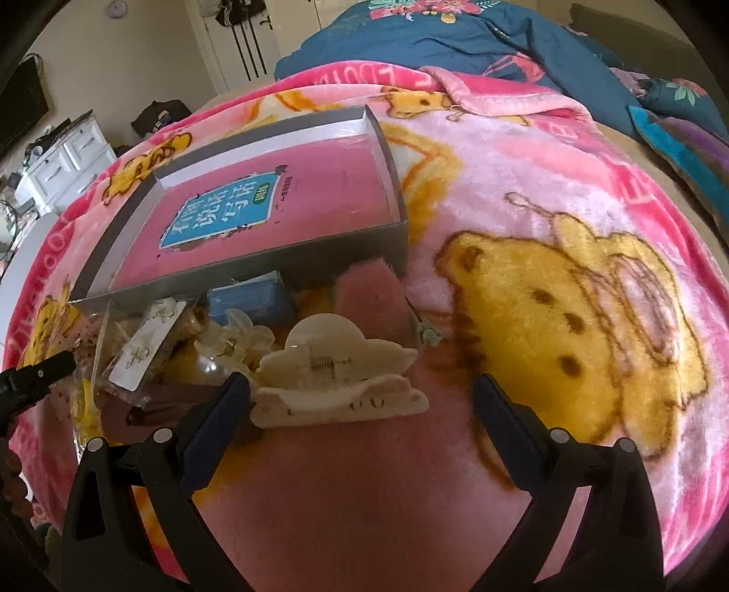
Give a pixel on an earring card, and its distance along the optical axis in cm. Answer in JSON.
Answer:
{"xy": [146, 345], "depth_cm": 11.7}

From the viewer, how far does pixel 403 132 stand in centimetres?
27.1

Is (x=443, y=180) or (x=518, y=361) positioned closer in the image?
(x=518, y=361)

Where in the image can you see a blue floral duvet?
[455, 41]

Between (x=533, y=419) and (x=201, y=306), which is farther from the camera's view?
(x=201, y=306)

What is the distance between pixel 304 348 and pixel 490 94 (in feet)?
1.410

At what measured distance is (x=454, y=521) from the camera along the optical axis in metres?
0.080

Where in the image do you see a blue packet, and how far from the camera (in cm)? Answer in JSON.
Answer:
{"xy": [250, 296], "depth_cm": 13.3}

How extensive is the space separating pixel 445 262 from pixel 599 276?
4.21 inches

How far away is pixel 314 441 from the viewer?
0.358 feet

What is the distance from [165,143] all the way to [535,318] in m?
0.660

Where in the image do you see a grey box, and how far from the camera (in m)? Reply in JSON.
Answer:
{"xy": [237, 273], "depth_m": 0.141}

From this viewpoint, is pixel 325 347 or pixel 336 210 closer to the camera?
pixel 325 347

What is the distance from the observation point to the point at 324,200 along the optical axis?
21.1cm

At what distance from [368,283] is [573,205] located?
0.188m

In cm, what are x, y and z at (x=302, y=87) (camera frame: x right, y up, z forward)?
(-10.5, 37.1, 37.7)

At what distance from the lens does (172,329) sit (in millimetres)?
129

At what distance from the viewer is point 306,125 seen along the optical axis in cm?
27.4

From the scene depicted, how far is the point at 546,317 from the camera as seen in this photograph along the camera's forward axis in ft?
0.413

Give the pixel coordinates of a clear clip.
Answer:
(237, 337)

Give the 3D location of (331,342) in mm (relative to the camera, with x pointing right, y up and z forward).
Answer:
(-12, -16, 105)

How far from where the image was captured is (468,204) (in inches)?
7.37

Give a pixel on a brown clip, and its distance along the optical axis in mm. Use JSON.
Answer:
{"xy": [151, 405], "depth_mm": 106}
